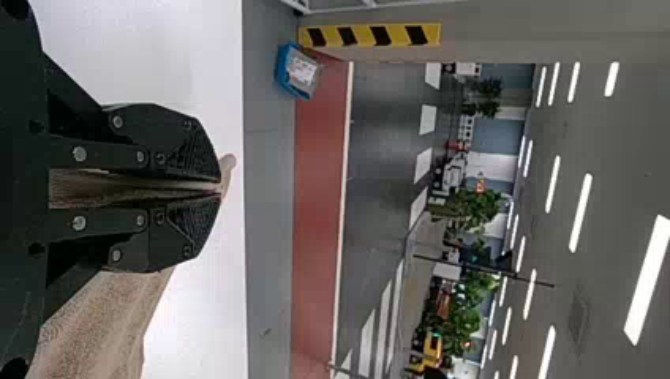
### Determine whether pixel 291,84 or pixel 636,261 is closer to the camera.
Pixel 291,84

### Determine whether pixel 343,319 or pixel 579,142 is closer to the camera.
Pixel 343,319

### Determine whether pixel 506,165 or pixel 261,236 is closer to the camera.
Pixel 261,236

